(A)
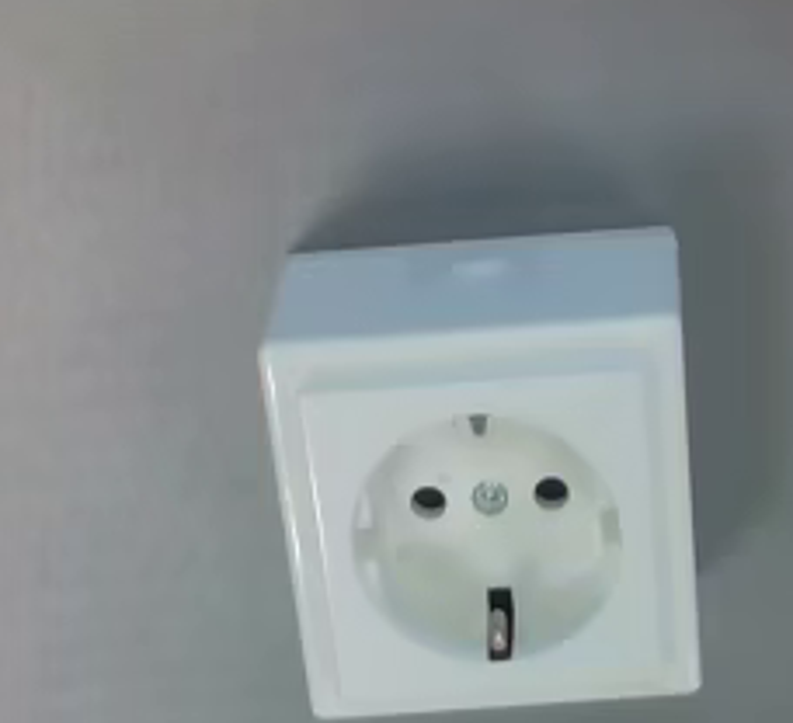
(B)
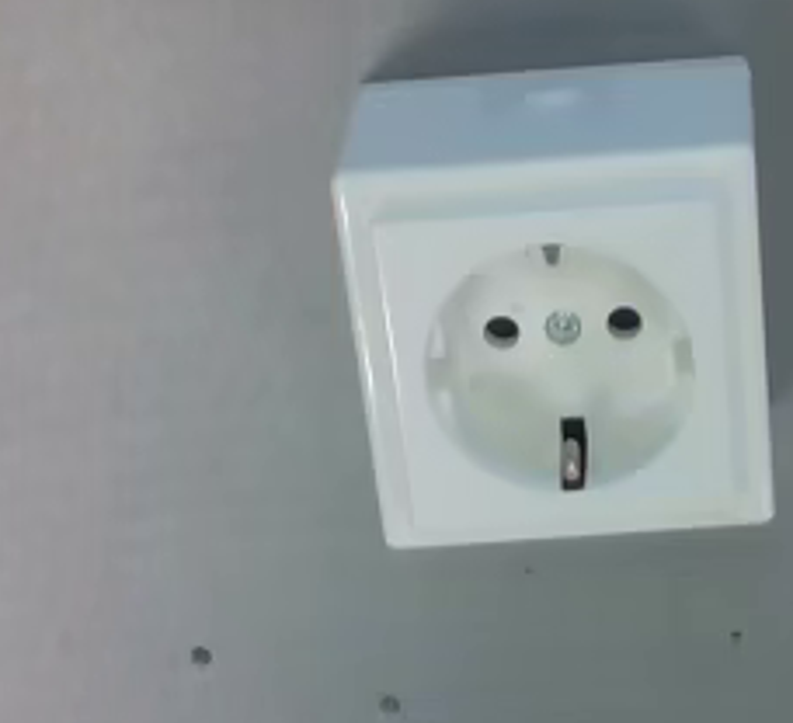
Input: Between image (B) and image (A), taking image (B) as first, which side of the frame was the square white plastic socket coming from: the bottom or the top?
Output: the top
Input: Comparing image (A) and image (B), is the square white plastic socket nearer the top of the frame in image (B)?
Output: yes
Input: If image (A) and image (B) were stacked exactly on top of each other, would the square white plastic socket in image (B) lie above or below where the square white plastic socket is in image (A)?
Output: above
